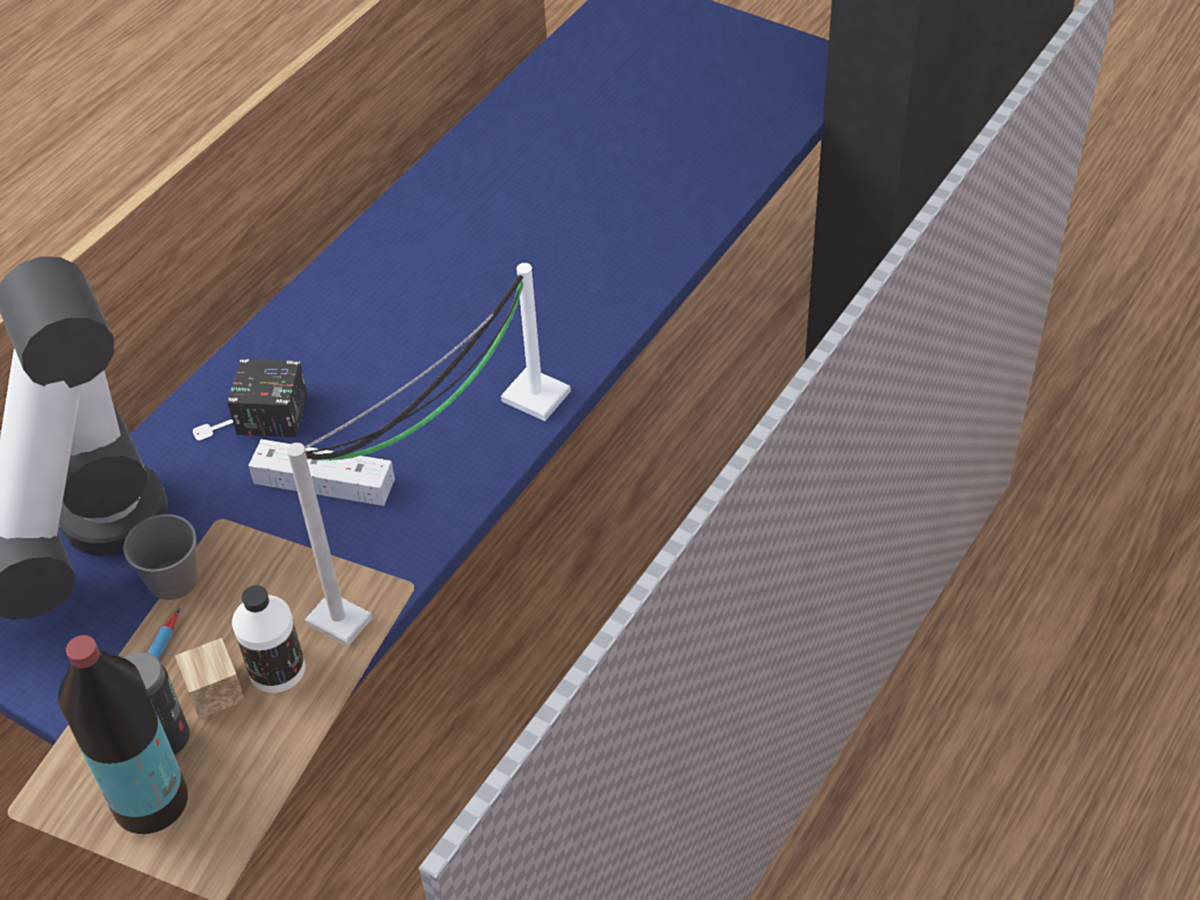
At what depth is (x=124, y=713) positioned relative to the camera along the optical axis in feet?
6.075

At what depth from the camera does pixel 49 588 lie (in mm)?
2136

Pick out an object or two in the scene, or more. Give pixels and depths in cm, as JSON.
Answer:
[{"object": "cup", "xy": [164, 555], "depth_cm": 226.2}, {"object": "box", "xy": [267, 398], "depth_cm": 236.7}]

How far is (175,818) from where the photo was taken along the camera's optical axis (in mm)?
2027

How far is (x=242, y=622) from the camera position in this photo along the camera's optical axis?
2.060m

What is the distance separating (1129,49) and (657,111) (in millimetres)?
1968

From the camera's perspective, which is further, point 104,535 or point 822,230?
point 822,230

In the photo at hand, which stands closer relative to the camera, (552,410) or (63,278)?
(63,278)

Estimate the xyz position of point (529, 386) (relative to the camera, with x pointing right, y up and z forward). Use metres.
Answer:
(-0.096, 0.087, 2.416)

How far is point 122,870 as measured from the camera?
2976mm

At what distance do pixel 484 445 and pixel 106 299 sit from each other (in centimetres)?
61.4

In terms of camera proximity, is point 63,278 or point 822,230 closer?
point 63,278

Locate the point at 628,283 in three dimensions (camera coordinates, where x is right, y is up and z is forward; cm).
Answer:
(4.2, 24.3, 258.2)

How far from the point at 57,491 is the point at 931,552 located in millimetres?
1553

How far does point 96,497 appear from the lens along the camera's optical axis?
7.252 ft

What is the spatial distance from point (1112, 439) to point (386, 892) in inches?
65.82

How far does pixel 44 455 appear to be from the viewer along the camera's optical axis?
6.828ft

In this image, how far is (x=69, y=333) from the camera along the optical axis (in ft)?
6.610
